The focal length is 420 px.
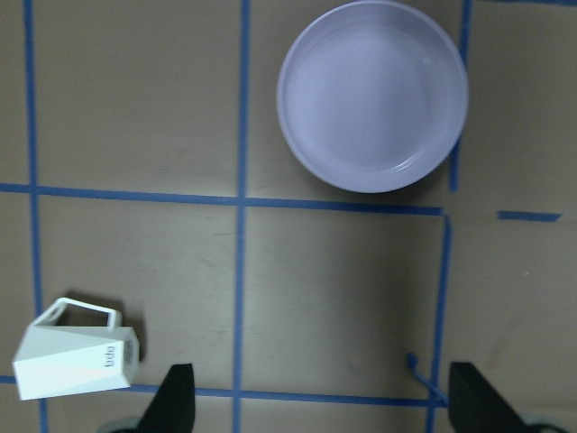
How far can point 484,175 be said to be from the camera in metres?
0.479

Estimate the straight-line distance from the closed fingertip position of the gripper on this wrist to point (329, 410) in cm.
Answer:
40.5

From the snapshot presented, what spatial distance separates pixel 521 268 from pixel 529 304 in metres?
0.046

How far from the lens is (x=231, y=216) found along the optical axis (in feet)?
1.595

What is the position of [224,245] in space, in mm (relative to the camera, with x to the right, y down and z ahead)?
(-79, 35, 491)

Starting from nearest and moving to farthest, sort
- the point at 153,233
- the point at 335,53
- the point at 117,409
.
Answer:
the point at 335,53 < the point at 153,233 < the point at 117,409

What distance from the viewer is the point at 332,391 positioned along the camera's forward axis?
516 millimetres

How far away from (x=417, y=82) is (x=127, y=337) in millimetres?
433

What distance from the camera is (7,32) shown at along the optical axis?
1.509 feet

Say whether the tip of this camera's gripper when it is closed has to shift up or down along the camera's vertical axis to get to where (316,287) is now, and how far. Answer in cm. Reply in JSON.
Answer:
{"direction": "down", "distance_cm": 2.7}

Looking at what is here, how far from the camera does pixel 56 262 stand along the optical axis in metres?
0.494

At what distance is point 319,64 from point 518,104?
22.9 cm

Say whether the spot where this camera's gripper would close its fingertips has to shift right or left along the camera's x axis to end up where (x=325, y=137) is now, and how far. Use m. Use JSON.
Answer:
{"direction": "right", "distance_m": 0.025}

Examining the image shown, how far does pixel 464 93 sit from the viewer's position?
17.53 inches

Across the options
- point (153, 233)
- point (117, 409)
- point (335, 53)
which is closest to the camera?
point (335, 53)

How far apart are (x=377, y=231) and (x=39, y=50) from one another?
43.3cm

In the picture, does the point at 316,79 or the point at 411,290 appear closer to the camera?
the point at 316,79

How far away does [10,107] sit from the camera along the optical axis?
1.545ft

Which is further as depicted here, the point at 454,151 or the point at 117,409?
the point at 117,409

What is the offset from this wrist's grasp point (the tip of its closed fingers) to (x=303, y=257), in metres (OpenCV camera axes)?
(0.001, -0.009, 0.332)

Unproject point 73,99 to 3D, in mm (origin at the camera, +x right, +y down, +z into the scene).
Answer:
(-247, -131, 469)

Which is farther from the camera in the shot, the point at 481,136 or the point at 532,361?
the point at 532,361

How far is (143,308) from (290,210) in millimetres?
213

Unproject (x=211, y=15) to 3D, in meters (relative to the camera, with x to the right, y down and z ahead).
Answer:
(-0.089, -0.219, 0.456)

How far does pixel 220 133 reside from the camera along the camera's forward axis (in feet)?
1.553

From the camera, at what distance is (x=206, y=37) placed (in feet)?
1.506

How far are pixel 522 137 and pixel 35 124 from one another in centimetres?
55.4
